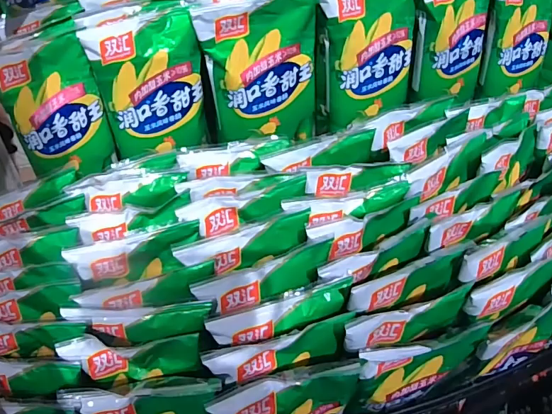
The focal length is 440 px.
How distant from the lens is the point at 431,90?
0.44 meters

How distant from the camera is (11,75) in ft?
1.07

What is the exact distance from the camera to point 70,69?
0.34 m

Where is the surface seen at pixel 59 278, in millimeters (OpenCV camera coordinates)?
(-166, 59, 310)

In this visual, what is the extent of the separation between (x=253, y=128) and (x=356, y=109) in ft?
0.35

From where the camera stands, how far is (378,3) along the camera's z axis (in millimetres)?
369

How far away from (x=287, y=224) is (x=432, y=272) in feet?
0.40

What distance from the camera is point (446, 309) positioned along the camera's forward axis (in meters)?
0.31

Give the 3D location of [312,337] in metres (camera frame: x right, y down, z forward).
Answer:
(0.030, 0.092, 0.305)

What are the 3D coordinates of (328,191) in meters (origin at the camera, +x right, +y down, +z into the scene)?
(0.047, -0.013, 0.386)

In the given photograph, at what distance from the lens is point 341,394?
0.967 ft

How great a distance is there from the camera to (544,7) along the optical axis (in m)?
0.40

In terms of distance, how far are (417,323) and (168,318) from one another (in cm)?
18.0

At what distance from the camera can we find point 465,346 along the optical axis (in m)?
0.30

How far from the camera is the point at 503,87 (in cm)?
44.6
